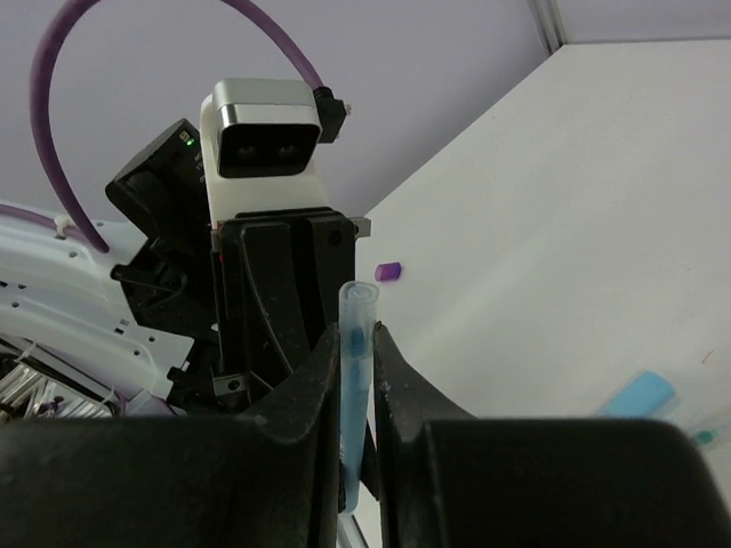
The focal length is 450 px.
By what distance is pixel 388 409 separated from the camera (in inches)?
3.28

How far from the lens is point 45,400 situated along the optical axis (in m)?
0.948

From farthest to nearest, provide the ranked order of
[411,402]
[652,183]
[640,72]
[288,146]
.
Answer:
[640,72] > [652,183] > [288,146] > [411,402]

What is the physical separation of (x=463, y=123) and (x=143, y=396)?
746 millimetres

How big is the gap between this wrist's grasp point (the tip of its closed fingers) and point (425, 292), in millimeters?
406

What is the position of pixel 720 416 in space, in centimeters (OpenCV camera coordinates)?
(24.5, 9.7, 30.3)

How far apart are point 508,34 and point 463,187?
36.0 centimetres

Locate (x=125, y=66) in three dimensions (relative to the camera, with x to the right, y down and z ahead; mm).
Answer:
(-325, -284, 601)

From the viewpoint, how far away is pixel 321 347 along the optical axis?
12.4cm

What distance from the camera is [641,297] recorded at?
392 mm

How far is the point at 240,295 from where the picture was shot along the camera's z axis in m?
0.206

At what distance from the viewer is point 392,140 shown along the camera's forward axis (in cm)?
79.6

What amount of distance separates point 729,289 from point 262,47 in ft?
2.101

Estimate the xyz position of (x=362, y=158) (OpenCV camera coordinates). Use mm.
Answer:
(-1, -207, 787)

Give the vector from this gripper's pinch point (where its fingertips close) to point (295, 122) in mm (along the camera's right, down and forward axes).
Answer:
(-26, -83, 32)

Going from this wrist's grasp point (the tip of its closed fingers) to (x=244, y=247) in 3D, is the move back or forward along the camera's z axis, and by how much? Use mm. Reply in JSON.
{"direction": "forward", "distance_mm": 41}

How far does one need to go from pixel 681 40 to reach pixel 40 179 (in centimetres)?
92.8

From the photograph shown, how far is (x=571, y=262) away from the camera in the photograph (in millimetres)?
459

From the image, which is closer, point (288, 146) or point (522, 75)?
point (288, 146)

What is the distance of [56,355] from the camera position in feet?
2.237

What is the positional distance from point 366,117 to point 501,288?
16.60 inches

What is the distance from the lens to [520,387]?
1.302 ft

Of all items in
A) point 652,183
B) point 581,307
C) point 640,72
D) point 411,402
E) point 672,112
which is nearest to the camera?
point 411,402

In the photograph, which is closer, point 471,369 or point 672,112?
point 471,369

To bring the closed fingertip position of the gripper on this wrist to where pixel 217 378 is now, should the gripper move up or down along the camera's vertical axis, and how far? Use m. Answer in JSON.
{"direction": "down", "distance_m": 0.033}

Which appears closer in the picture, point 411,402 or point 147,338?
point 411,402
